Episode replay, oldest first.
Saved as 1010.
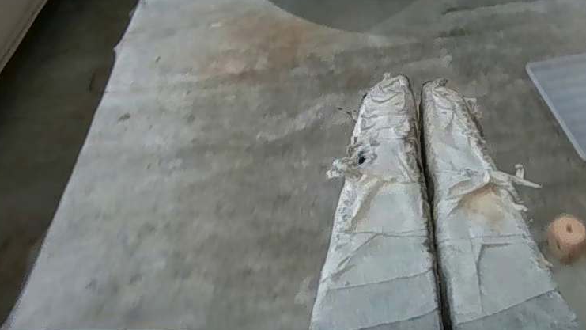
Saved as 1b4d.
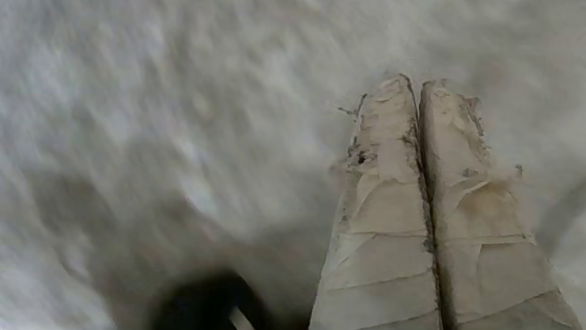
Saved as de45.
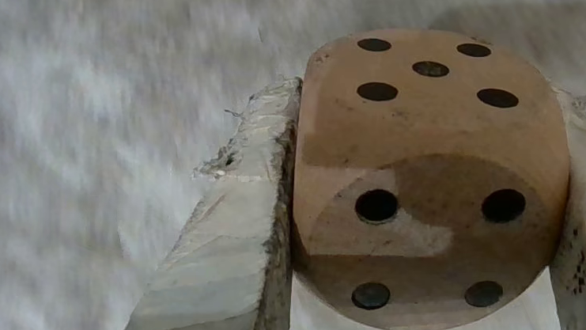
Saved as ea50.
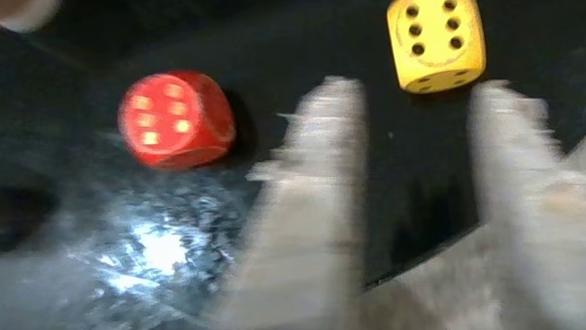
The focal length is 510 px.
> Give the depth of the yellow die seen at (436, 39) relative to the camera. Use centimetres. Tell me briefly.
28.0cm or so.
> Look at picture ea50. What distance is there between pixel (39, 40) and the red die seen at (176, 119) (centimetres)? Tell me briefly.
approx 17.0cm
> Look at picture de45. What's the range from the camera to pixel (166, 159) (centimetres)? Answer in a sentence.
I'd estimate 19.0cm.
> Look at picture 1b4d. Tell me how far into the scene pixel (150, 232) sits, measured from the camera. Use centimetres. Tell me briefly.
Maybe 61.1cm.
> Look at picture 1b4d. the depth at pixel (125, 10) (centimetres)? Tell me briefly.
47.7cm or so.
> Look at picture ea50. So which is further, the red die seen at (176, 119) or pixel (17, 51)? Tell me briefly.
pixel (17, 51)
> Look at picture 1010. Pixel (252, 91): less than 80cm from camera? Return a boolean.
False
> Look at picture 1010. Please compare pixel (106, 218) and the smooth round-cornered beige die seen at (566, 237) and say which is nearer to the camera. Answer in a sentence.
The smooth round-cornered beige die seen at (566, 237) is closest.
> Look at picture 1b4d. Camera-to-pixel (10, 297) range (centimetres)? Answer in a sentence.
The depth is 72.5cm.
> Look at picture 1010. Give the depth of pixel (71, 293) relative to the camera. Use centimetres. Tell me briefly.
Around 90.0cm.
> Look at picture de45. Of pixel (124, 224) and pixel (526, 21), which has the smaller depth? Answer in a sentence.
It's pixel (526, 21).
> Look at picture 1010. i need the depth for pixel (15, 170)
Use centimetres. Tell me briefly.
111.3cm from the camera.
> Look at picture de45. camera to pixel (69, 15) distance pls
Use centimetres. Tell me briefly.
About 17.0cm.
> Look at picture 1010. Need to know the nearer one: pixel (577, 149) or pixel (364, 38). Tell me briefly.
Pixel (577, 149), I think.
